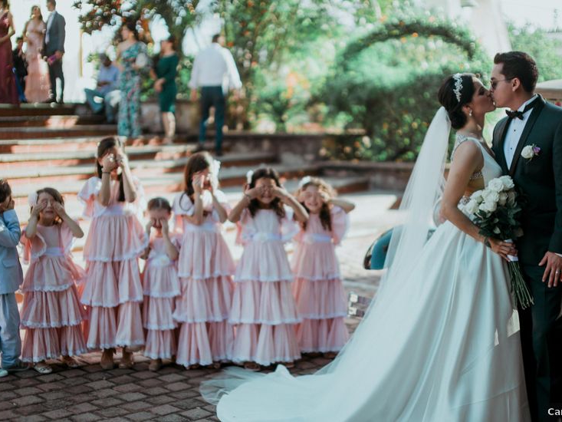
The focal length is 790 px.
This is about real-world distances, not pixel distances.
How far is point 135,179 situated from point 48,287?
106 cm

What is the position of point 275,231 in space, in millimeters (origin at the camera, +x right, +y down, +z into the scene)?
(-40, 154, 6007)

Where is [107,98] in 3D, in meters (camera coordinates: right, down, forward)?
(-2.82, -1.83, 12.97)

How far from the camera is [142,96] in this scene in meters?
14.7

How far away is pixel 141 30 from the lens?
11.6 meters

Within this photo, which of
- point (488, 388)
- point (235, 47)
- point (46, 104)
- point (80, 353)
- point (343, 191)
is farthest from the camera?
point (235, 47)

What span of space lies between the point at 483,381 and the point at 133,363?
9.40 ft

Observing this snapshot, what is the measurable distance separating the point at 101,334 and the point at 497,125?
3.20 meters

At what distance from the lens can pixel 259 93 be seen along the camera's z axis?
1728 cm

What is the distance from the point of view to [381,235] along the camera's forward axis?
6.23m

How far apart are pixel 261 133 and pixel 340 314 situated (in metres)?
8.68

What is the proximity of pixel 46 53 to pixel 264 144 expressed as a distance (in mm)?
8438

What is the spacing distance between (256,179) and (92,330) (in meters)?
1.63

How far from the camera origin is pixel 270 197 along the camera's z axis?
19.7 ft

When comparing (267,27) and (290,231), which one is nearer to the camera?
(290,231)

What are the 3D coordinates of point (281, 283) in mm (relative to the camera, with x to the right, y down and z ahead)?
(0, 544, 5959)

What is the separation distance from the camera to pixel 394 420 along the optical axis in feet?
14.0

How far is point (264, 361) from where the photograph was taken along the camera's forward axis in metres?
5.74

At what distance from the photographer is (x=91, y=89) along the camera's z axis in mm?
12552

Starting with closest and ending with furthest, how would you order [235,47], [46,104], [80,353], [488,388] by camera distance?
[488,388], [80,353], [46,104], [235,47]

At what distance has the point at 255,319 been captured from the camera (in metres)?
5.83

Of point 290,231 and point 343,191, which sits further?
point 343,191

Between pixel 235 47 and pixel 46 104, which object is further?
pixel 235 47
